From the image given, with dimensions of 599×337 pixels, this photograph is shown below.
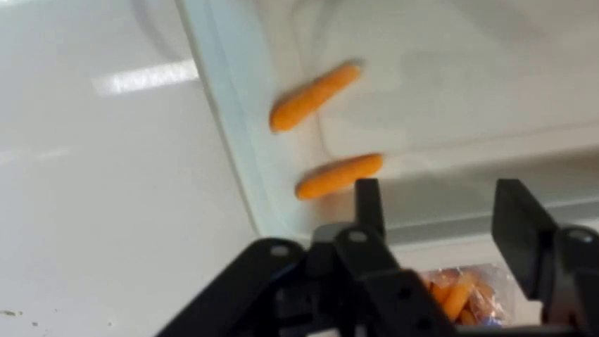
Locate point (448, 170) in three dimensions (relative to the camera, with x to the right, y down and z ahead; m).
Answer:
(0.072, 0.001, 0.245)

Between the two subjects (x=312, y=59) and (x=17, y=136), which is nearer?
(x=312, y=59)

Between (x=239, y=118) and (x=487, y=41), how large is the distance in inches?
4.46

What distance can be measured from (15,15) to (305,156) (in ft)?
0.464

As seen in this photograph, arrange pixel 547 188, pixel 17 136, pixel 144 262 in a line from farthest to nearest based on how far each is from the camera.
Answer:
1. pixel 144 262
2. pixel 17 136
3. pixel 547 188

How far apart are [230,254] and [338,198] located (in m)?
0.080

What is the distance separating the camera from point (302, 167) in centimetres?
25.0

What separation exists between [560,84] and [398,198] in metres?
0.089

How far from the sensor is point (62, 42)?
0.788ft

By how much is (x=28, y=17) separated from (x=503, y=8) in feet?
0.668

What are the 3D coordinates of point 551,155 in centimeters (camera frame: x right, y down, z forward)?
(11.9, -0.6, 23.5)

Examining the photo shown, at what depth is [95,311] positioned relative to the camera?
0.337 m

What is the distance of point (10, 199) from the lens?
29.4cm

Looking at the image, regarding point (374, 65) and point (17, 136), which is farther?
point (17, 136)

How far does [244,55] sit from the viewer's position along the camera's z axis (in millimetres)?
229

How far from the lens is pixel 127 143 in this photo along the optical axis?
0.265 meters

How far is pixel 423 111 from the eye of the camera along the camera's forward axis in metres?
0.231

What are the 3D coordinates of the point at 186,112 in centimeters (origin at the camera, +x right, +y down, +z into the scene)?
(-5.4, -2.7, 25.1)

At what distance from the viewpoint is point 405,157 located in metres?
0.244

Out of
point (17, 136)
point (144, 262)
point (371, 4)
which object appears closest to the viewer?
point (371, 4)

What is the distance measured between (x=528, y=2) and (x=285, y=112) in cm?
11.2

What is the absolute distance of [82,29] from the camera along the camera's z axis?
0.236m
